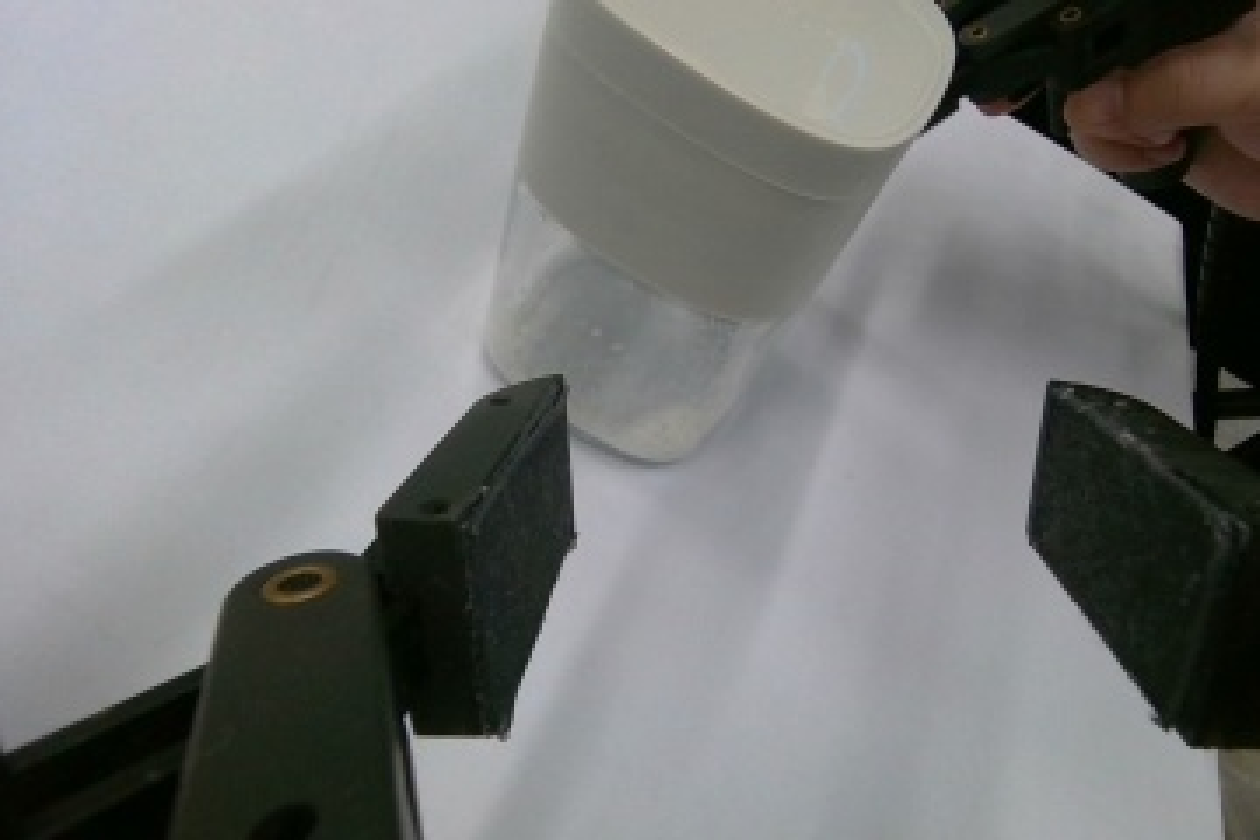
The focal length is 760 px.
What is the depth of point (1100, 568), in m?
0.092
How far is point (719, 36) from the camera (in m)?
0.130
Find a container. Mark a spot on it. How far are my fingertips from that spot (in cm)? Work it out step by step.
Where the fingertips would meet: pixel (795, 433), depth ≈ 11.2 cm
Container: pixel (729, 113), depth ≈ 12.6 cm
Forward = object depth - fingertip depth = 12.6 - 11.2 = 1.4 cm
Right of the fingertips ≈ -1.0 cm
Down from the fingertips ≈ -5.3 cm
Straight-line distance = √(forward² + right² + down²) = √(1.4² + (-1.0)² + (-5.3)²) = 5.6 cm
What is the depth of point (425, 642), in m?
0.074
